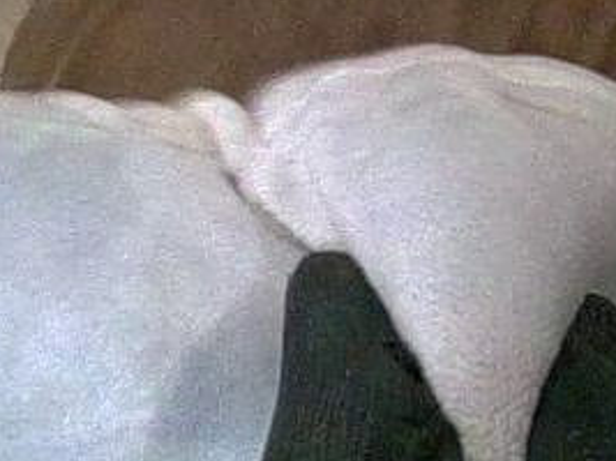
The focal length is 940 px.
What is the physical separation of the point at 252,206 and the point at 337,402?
49mm

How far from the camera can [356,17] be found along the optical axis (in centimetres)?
55.1

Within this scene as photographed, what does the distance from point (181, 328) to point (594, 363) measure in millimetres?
45

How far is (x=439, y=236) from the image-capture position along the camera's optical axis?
0.074 m

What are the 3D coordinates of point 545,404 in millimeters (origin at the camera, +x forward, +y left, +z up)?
(65, -17, -12)

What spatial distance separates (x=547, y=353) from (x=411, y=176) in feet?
0.074

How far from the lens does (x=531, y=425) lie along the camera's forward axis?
6.4 centimetres

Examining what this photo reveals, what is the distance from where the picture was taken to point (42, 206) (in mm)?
115

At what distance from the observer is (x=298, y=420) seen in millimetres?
66

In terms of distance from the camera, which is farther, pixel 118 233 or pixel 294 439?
pixel 118 233

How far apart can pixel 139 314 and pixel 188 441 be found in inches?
0.60

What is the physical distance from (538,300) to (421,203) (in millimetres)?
14

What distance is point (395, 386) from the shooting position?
0.212 feet

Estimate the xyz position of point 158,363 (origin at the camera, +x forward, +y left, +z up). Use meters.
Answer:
(0.096, 0.015, -0.013)

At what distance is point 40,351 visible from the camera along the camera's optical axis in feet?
0.339

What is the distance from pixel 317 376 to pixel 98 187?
5.7cm

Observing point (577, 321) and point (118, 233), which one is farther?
point (118, 233)

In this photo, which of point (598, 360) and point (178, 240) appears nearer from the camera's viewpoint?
point (598, 360)

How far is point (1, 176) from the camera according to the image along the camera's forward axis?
11.8 centimetres

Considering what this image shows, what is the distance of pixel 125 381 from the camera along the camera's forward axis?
0.318ft

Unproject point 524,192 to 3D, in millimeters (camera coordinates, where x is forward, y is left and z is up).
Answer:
(80, -19, 3)
